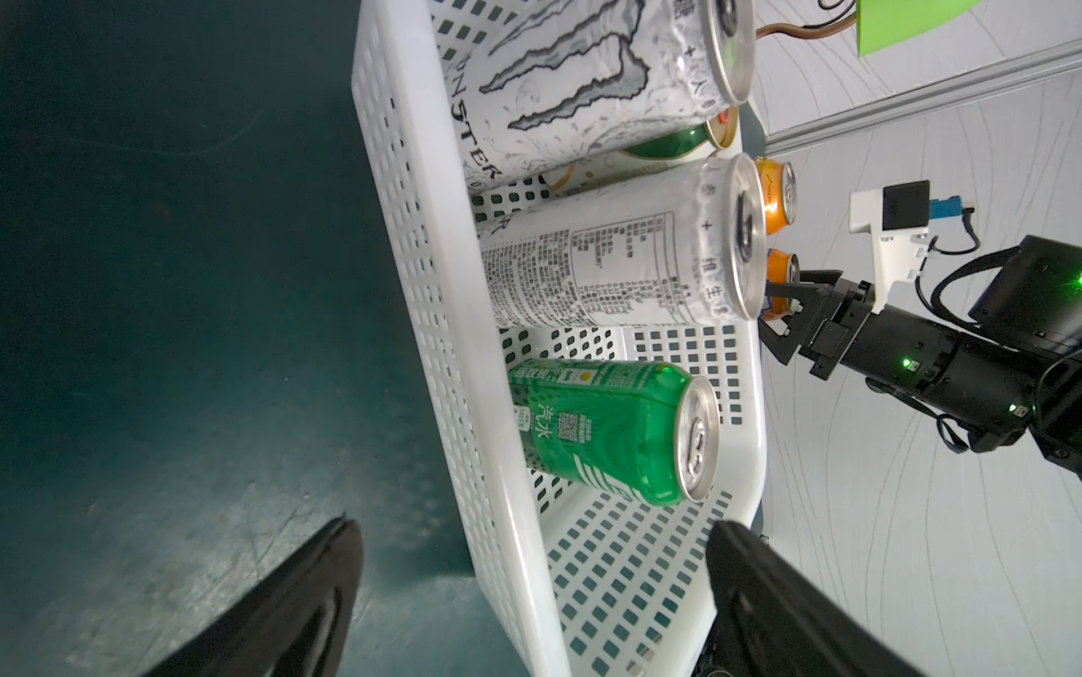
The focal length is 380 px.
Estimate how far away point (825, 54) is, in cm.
58.4
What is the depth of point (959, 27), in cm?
52.3
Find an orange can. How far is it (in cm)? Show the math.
Pixel: (775, 172)
Edge pixels: (774, 160), (784, 226)
Size in pixels = sqrt((784 - 774)^2 + (226 - 160)^2) = 67 px
True size ≈ 5.6 cm
Depth = focal length * true size / size in pixels = 380 * 5.6 / 67 = 31.8 cm
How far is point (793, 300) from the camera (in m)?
0.339
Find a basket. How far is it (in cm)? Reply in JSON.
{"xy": [588, 562], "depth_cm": 24.1}
